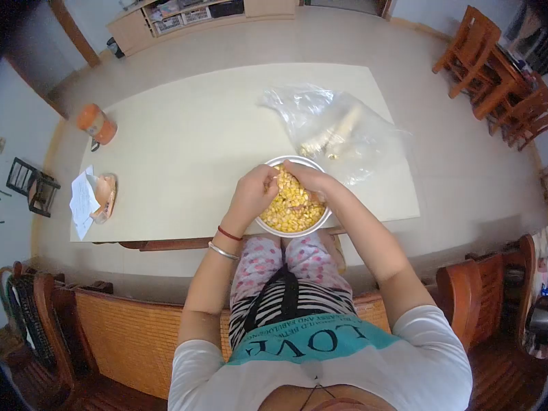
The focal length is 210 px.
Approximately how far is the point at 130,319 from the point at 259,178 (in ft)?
2.355

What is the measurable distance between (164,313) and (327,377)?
64.0 cm

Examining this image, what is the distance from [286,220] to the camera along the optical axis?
43.2 centimetres

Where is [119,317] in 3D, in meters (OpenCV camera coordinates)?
(-0.598, 0.418, 0.550)

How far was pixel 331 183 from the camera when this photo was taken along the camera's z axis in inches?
14.94

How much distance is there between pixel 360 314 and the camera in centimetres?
55.6

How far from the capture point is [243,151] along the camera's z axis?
0.574m

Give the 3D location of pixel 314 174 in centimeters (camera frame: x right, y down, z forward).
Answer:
(7.7, -6.0, 39.5)

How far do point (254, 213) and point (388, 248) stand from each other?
0.806ft

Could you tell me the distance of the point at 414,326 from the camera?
0.646 feet

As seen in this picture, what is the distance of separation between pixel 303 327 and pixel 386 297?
0.501 ft

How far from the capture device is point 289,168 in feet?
1.351

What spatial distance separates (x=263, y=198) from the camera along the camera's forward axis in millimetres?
375

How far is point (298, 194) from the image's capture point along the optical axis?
1.412 feet

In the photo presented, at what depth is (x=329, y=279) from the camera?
496 millimetres

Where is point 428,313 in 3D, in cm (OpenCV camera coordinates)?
(21.5, 14.9, 20.4)

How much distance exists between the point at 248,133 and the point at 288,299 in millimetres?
452
